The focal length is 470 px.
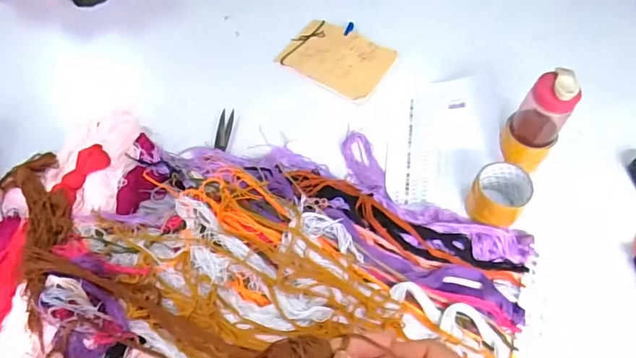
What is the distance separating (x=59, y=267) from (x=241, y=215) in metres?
0.253

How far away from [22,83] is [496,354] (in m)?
1.026

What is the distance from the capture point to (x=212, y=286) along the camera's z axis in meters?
0.656

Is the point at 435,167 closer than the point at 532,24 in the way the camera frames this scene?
Yes

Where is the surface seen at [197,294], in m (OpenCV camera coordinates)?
(-0.171, 0.164, 0.663)

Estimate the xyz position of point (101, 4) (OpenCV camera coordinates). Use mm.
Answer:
(-507, -409, 1092)

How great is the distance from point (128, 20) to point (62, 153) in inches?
16.01

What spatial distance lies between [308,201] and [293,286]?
13.3cm

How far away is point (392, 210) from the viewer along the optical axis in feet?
2.400

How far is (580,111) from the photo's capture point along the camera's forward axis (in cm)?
96.4

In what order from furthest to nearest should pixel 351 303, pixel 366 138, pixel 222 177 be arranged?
pixel 366 138 > pixel 222 177 > pixel 351 303

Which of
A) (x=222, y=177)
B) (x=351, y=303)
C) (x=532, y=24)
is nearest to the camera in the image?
(x=351, y=303)

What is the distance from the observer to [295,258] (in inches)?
26.49

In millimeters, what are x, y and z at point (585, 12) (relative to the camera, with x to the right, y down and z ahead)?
(558, -347, 973)

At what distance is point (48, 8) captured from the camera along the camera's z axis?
1088mm

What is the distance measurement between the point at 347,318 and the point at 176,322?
0.243 meters

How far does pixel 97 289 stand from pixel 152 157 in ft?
0.811

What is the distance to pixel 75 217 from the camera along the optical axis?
0.689 meters

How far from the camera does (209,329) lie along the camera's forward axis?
25.67 inches

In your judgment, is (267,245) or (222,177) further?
(222,177)

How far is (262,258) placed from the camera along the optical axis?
2.216 feet

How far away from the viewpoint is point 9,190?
31.07 inches
